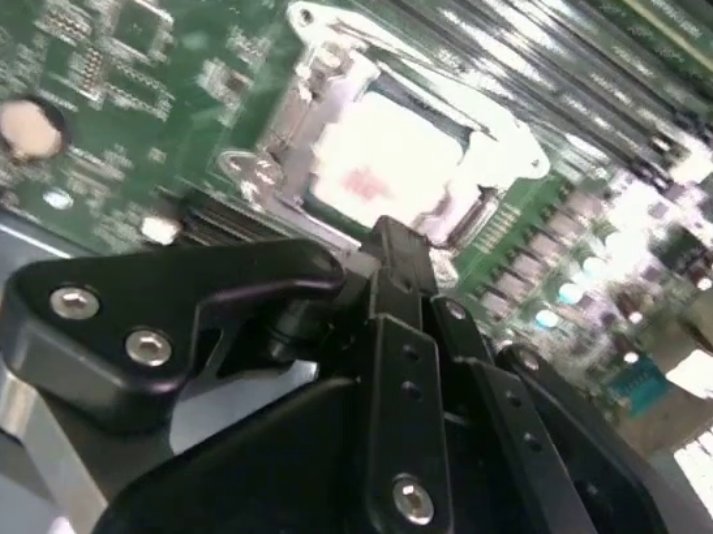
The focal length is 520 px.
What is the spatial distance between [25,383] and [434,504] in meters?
0.057

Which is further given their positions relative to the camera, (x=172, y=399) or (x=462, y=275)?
(x=462, y=275)

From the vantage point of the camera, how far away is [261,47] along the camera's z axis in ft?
0.561

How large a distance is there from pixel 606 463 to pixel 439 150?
0.381 ft

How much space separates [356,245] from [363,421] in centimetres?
13.2

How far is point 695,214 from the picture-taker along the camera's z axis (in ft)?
0.656

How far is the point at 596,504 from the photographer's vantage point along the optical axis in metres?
0.096

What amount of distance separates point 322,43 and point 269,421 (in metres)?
0.131

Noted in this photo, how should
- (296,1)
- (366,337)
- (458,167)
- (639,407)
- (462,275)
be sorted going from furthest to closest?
(639,407), (462,275), (458,167), (296,1), (366,337)

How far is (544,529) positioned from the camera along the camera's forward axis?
2.65 inches

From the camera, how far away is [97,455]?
0.217 ft

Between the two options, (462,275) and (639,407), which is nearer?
(462,275)

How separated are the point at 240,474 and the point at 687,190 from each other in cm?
20.0

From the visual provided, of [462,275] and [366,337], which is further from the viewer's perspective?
[462,275]

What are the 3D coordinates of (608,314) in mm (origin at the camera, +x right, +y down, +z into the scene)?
(110, 21, 224)

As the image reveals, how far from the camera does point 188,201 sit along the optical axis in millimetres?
187

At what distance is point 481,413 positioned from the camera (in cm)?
9.1

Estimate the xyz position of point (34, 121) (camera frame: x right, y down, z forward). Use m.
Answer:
(-0.111, -0.050, 0.178)

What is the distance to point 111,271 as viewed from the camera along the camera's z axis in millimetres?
81

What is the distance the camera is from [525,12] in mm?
163

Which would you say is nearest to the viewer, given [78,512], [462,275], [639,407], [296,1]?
[78,512]

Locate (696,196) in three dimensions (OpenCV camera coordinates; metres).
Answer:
(0.131, -0.027, 0.196)
